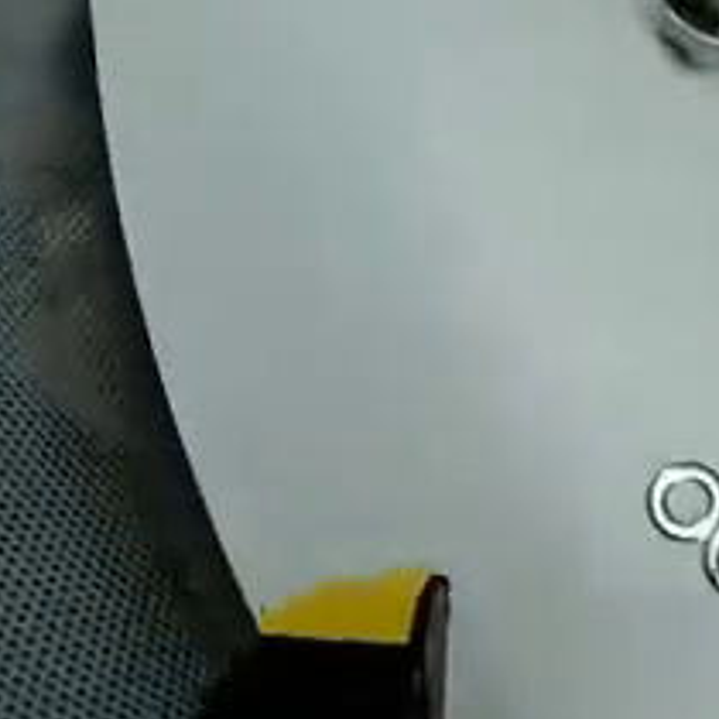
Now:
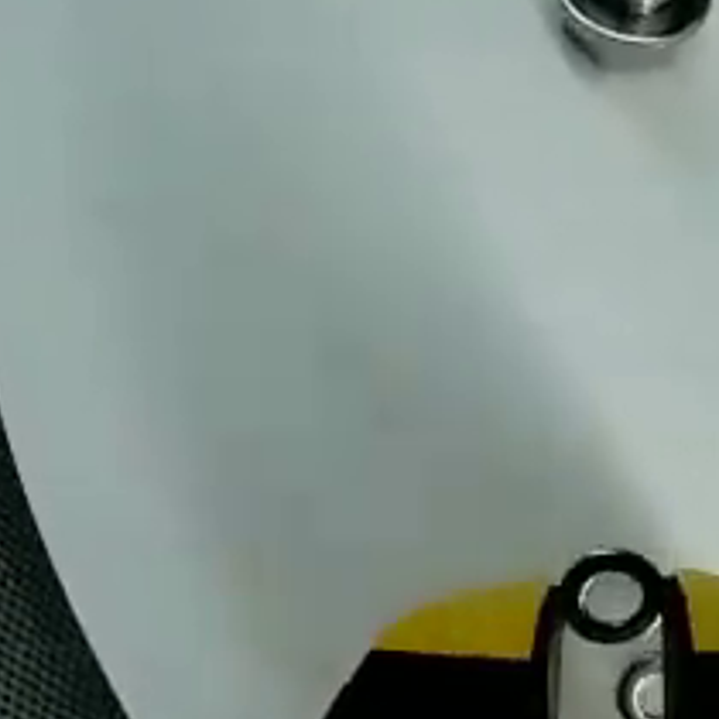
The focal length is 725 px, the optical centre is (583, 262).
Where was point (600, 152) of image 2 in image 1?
[694, 130]
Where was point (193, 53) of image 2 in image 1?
[349, 36]
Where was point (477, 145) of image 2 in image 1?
[597, 120]
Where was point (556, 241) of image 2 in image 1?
[661, 194]
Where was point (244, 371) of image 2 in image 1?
[399, 286]
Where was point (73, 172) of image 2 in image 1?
[235, 126]
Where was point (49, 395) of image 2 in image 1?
[204, 308]
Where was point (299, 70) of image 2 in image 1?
[447, 55]
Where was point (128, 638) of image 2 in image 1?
[262, 520]
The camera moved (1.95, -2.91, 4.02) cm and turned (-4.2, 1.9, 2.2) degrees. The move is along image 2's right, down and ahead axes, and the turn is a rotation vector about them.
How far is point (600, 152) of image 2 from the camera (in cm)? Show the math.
Same point in image 1: (694, 130)
Lens distortion: small
Without the rotation = (694, 130) rotated by (4.2, -1.9, -2.2) degrees = (665, 71)
Disparity in y = 71 - 152 = -81 px
Pixels from centre = 71 - 262 = -191 px
Depth = (focal length × move down - pixels from centre × move ahead) / disparity = (725 × (-2.91) - (-191) × 4.02) / (-81) = (-2109.75 - (-767.82)) / (-81) = -1341.93 / (-81) = 16.6 cm
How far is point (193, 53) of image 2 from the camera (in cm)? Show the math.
Same point in image 1: (349, 36)
Lens distortion: too large to triangulate
Depth by eye ≈ 17.0 cm
